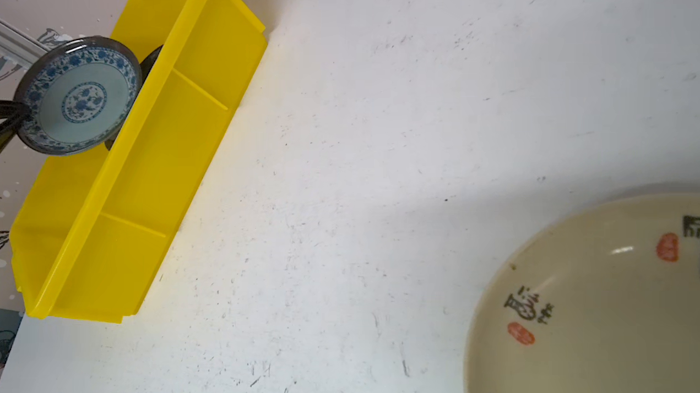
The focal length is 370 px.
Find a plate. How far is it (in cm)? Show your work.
Location: (78, 90)
Edges: (23, 123), (139, 65)
Size in pixels = √((139 − 23)² + (123 − 65)²) = 130 px
Actual size ≈ 14.3 cm
Depth = focal length × actual size ÷ size in pixels = 370 × 14.3 ÷ 130 = 40.7 cm
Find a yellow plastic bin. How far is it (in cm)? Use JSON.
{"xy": [104, 209], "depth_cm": 35.4}
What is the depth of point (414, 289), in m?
0.225
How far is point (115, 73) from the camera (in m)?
0.436
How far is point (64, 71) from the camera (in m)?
0.422
